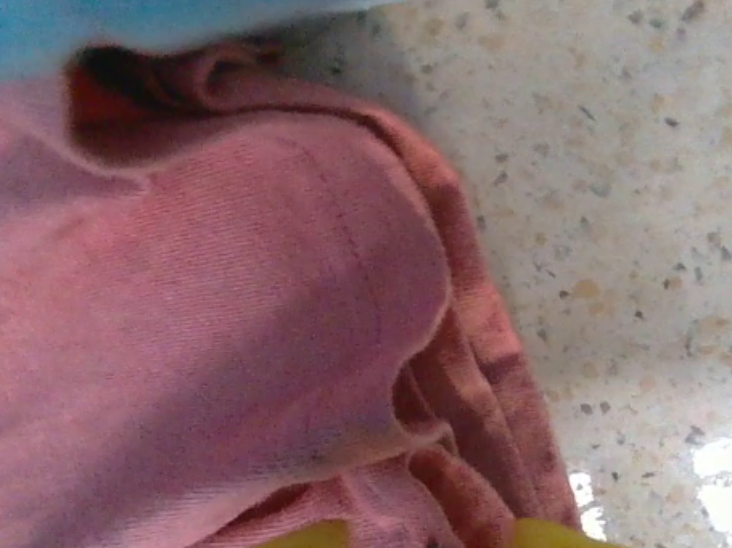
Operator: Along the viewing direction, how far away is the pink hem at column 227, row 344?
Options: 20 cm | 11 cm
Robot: 11 cm
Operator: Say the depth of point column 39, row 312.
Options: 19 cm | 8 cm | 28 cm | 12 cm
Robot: 12 cm
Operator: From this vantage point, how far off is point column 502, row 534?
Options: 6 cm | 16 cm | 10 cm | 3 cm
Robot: 10 cm
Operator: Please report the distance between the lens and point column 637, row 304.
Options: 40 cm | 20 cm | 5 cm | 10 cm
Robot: 10 cm
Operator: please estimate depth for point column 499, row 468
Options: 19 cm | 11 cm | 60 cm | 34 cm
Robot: 11 cm
